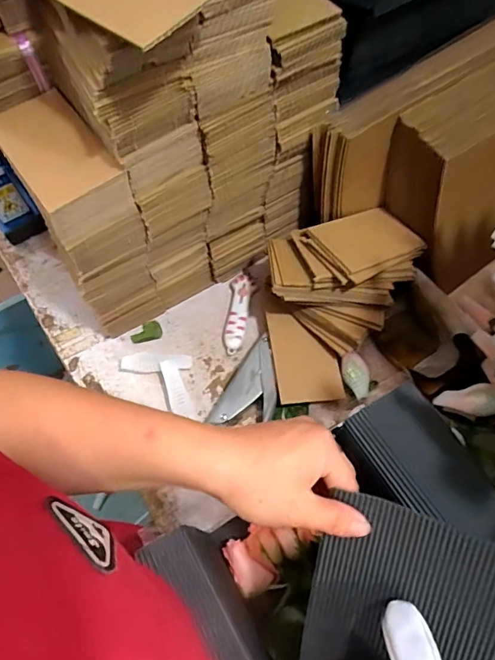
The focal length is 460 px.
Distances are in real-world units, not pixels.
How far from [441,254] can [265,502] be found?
0.428 metres

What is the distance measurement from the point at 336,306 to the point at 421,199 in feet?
0.534

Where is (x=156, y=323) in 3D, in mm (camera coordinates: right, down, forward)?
(-125, -9, 624)

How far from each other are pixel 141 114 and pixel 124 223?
4.45 inches

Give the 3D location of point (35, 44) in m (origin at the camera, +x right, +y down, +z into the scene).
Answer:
(-0.206, -0.277, 0.430)

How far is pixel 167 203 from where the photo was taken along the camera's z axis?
0.475m

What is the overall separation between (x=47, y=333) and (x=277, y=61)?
0.444 m

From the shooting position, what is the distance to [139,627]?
19.1 cm

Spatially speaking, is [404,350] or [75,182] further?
[404,350]

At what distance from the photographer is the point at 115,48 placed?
0.323 meters

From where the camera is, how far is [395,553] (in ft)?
1.012

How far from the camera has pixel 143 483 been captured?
306 millimetres

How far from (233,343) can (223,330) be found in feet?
0.075

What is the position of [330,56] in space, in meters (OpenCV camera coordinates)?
(0.084, -0.277, 0.456)

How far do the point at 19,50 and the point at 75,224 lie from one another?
0.184 metres

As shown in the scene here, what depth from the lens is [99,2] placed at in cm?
42.3

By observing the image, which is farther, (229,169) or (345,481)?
(229,169)

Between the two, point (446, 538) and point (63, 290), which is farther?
point (63, 290)

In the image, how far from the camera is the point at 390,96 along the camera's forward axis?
0.500 meters

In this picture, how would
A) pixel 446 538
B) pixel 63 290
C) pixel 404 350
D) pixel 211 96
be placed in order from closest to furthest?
pixel 446 538, pixel 211 96, pixel 404 350, pixel 63 290

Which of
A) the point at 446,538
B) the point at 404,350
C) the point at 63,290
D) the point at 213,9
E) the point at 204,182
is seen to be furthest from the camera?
the point at 63,290

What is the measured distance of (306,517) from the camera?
0.943 feet

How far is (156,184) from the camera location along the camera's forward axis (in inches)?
17.65
